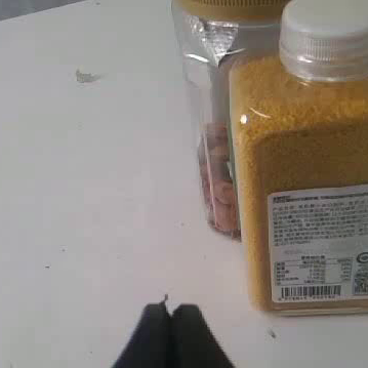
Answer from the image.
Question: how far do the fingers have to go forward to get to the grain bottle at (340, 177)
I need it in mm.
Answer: 90

